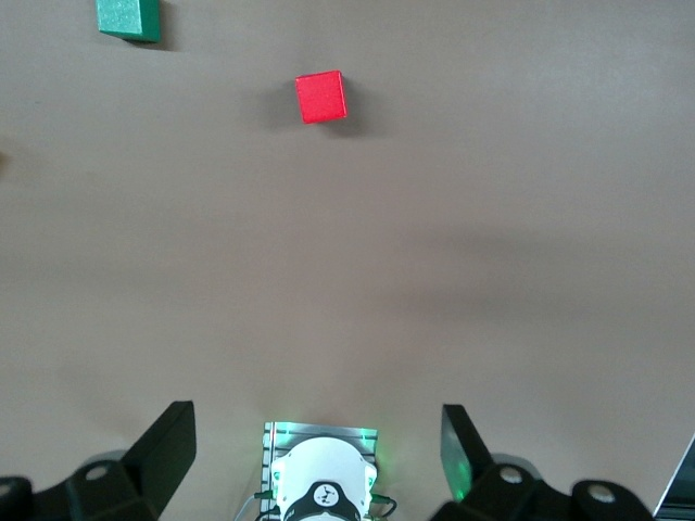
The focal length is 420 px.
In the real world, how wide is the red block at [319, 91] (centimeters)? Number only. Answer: 5.1
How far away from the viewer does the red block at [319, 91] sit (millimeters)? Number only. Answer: 479
